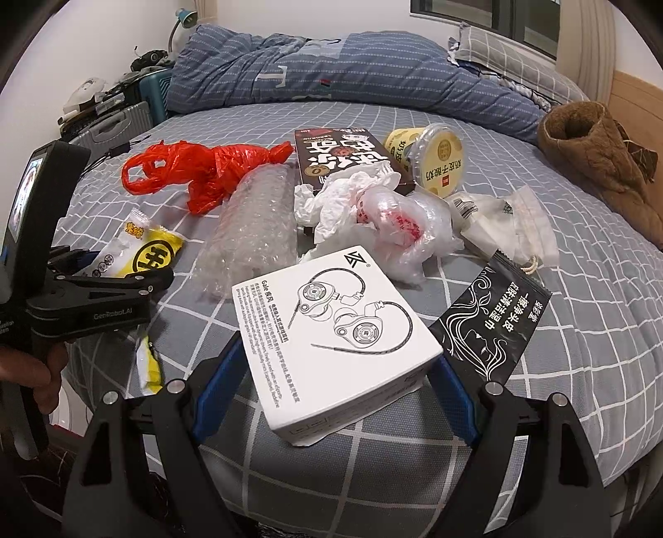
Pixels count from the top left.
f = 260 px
1. Tell me the distance from the viewpoint to the dark box at (344, 158). Give it in metres.
0.215m
2. What's the depth to the yellow cup at (431, 158) (metres)?
0.211m
3. Is it more than 0.056m from the camera to the black sachet at (493, 327)?
Yes
4. I'm checking: the white earphone box at (331, 331) further than 0.2m from the camera?
No
